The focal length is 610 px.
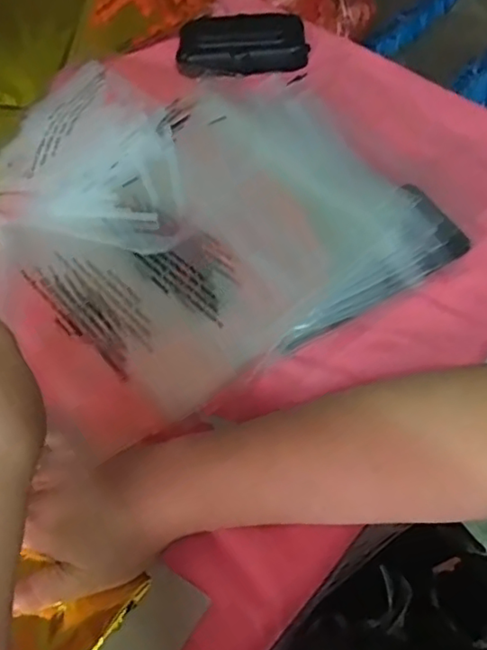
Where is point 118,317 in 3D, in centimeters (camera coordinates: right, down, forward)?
(-8.3, -0.4, 40.4)

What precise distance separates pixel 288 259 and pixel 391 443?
0.164 m

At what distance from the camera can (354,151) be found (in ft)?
1.580

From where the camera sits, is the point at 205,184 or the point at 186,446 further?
the point at 205,184

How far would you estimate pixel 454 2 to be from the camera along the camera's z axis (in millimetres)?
1080

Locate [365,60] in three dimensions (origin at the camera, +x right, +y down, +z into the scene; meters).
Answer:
(0.102, -0.218, 0.524)

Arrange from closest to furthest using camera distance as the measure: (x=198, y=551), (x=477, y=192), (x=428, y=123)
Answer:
(x=198, y=551), (x=477, y=192), (x=428, y=123)

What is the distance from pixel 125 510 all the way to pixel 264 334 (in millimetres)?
145

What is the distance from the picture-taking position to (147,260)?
433 millimetres

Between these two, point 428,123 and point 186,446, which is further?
point 428,123

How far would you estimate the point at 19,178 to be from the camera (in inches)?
18.48

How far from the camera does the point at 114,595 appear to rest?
0.327m

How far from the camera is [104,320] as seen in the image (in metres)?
0.402

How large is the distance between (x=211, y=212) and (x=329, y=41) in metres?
0.204

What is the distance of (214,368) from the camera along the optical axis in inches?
15.03

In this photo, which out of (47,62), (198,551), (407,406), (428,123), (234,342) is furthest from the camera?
(47,62)

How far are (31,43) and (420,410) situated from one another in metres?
0.480

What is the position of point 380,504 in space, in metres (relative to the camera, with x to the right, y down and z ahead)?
(0.071, 0.094, 0.310)

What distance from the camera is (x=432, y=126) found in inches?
19.06

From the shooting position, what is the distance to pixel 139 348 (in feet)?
1.274

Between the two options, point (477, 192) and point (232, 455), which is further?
point (477, 192)

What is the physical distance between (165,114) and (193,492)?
315mm

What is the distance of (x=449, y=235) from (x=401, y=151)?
0.308 ft
